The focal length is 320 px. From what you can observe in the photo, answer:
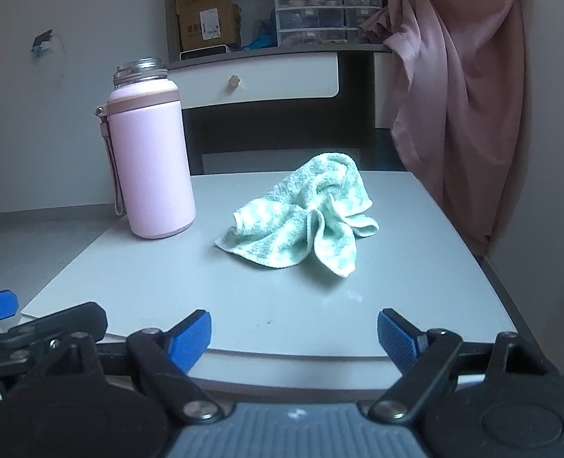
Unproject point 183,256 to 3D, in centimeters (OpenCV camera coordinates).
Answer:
(-9.5, 2.6, 30.3)

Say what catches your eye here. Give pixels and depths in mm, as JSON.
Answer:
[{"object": "pink bottle", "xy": [149, 159], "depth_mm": 308}, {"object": "crumpled green-and-white cloth", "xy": [304, 224], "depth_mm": 274}, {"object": "grey table", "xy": [195, 290], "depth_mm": 253}, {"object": "white drawer", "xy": [256, 80], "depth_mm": 857}, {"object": "pink curtain", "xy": [462, 76], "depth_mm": 709}]

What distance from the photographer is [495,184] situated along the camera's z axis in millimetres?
789

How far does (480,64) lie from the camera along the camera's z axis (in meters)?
0.692

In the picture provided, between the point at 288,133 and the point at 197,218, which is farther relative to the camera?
the point at 288,133

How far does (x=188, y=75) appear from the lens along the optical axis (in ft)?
2.872

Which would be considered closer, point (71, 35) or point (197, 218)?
point (197, 218)

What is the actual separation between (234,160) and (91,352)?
1.610 m

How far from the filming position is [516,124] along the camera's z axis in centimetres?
68.9

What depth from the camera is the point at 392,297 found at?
22.4 cm

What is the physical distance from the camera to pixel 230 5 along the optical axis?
1140 millimetres

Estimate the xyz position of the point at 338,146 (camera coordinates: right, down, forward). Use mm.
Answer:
(264, -395, 1501)

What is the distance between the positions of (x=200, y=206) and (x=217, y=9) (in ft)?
3.885

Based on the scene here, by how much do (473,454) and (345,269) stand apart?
20.6 cm

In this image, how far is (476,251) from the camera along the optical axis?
940mm

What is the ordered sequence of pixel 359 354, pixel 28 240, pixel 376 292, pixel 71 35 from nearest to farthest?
pixel 359 354 < pixel 376 292 < pixel 71 35 < pixel 28 240

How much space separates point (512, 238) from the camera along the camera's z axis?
0.792 meters

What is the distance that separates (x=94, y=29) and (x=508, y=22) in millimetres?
2002
